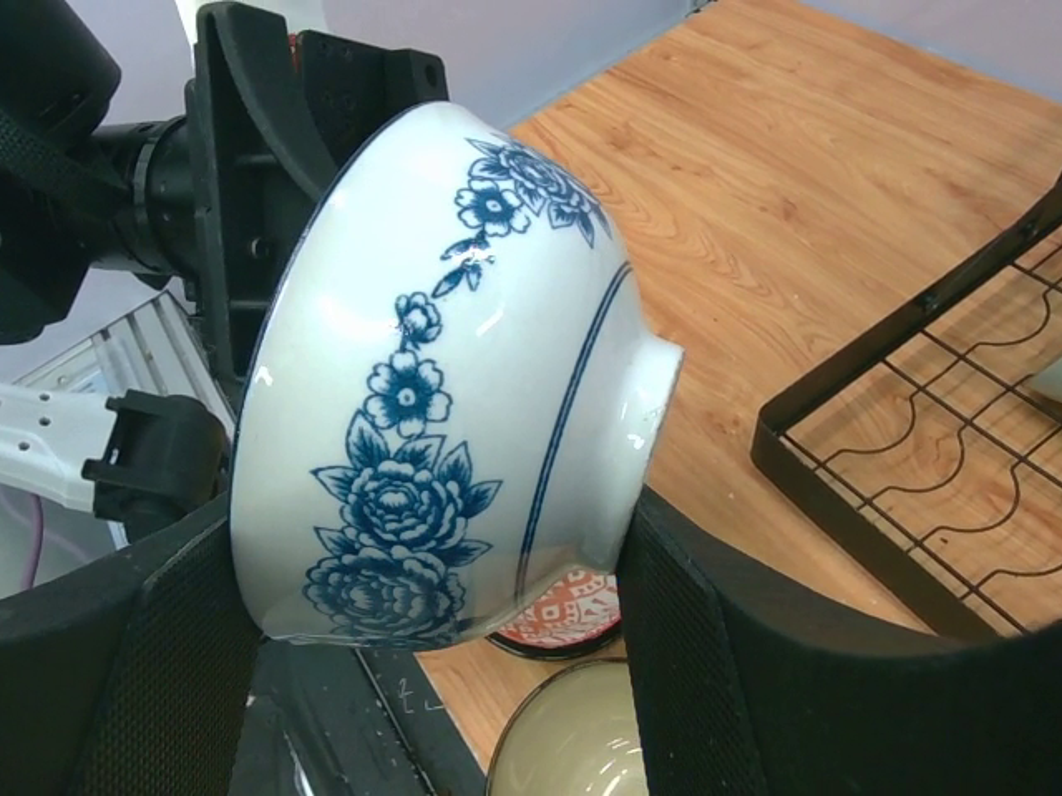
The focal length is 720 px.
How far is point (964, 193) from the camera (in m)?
0.581
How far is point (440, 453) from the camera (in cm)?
10.4
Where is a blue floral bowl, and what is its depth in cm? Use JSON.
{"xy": [463, 368], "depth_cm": 10.4}
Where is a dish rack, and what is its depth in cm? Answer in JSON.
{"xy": [981, 490], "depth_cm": 44.9}
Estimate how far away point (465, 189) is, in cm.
11.2
